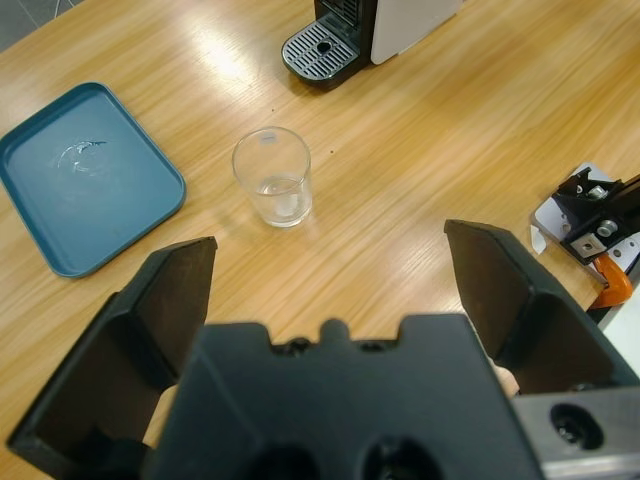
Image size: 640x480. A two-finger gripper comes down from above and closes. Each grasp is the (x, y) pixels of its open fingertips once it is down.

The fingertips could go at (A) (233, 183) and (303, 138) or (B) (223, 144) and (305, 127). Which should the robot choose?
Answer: A

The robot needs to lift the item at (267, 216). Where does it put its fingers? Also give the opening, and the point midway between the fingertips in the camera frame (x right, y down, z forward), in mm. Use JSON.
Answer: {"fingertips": [[233, 186], [317, 164]], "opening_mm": 90, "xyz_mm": [-53, -88, 309]}

